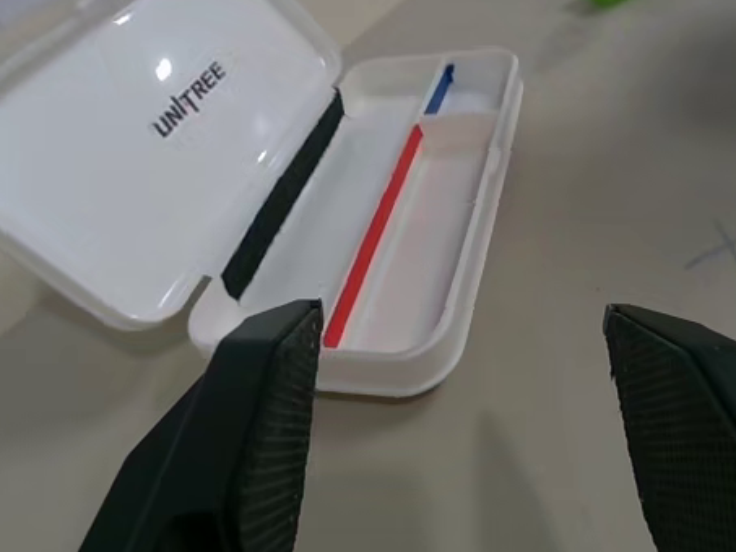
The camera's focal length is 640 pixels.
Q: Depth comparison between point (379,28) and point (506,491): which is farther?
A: My answer is point (379,28).
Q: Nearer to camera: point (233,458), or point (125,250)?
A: Point (233,458), by the look of it.
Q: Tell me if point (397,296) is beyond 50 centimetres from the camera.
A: No
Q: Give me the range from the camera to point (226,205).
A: The depth is 23.6 centimetres.
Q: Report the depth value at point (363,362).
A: 17.8 centimetres from the camera.
